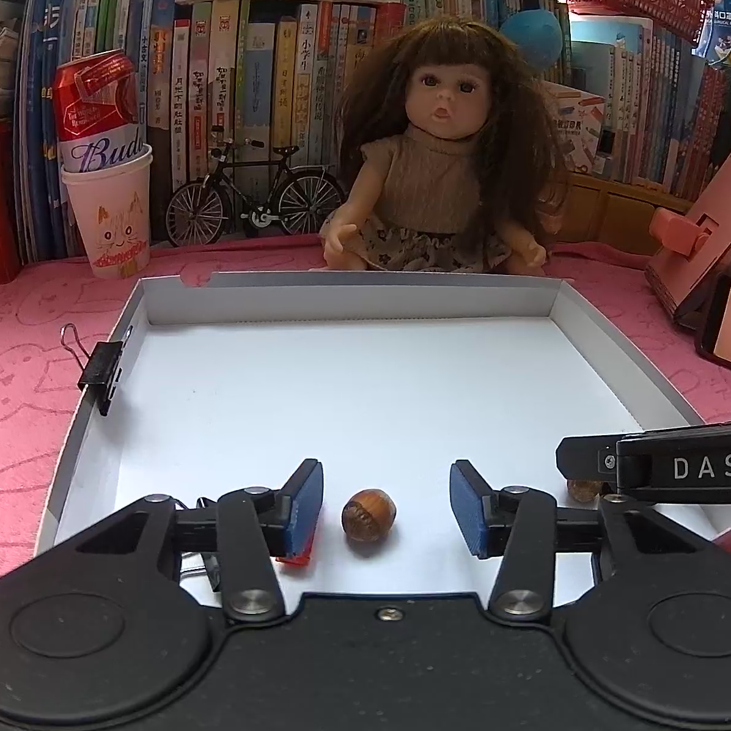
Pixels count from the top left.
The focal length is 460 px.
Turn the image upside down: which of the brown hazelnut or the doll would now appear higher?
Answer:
the brown hazelnut
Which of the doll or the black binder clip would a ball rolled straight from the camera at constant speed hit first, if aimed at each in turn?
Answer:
the black binder clip
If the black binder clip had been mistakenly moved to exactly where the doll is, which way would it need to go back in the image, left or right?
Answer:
left
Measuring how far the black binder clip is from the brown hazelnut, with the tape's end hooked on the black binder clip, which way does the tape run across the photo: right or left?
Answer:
right
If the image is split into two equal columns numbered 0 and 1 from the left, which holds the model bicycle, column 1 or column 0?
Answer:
column 0
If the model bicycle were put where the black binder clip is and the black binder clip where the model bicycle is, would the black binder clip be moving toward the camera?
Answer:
no
